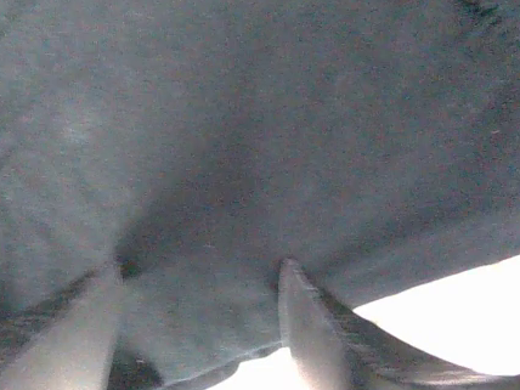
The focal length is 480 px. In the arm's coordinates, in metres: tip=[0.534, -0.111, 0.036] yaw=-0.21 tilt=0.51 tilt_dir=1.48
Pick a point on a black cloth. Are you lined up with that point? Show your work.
Black cloth: at (203, 106)
Going straight down, the gripper lands at: (198, 273)
Gap right in the picture ≈ 0.003 m
Gap up in the picture ≈ 0.053 m
Picture right, in the arm's axes = (cos(yaw), sin(yaw)) = (cos(-0.21), sin(-0.21)) = (0.978, -0.208)
Picture up, in the arm's axes = (-sin(yaw), cos(yaw)) = (0.208, 0.978)
Move = gap right · picture right + gap up · picture up = 0.003 · (0.978, -0.208) + 0.053 · (0.208, 0.978) = (0.014, 0.051) m
New position = tip + move = (0.534, -0.111) + (0.014, 0.051) = (0.548, -0.060) m
Length of the move = √(0.014² + 0.051²) = 0.053 m
Lined up (within 0.02 m)? 0.053 ≥ 0.02, so no
